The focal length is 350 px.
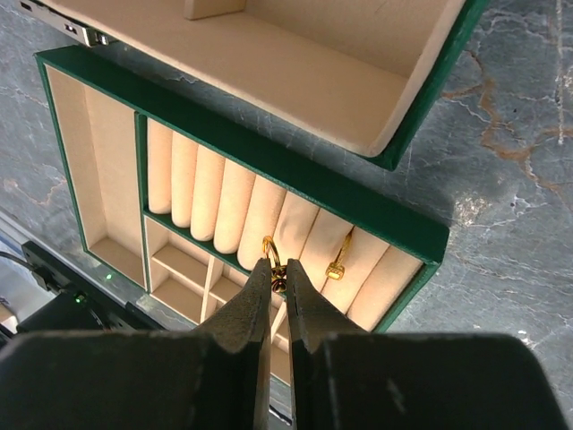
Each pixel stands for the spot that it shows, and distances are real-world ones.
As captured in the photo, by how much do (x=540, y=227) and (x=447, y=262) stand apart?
0.126ft

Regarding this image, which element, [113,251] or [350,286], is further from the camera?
[113,251]

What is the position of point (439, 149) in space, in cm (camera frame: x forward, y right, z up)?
(12.9, 5.7, 2.5)

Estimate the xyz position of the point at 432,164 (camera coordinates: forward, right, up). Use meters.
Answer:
(0.133, 0.057, 0.020)

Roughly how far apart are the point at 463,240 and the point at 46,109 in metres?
0.271

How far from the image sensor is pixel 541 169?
0.117 m

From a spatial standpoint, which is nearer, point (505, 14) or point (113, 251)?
point (505, 14)

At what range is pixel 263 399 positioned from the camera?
0.065 meters

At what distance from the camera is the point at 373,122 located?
0.084 meters

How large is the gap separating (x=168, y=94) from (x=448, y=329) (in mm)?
181

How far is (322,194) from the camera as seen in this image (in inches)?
5.68

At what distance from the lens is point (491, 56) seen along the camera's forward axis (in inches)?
4.21

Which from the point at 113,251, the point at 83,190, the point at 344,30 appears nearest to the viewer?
the point at 344,30

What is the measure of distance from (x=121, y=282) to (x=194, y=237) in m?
0.186

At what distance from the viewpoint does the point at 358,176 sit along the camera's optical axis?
0.498 feet

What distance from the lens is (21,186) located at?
1.082 feet

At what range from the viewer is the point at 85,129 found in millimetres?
211
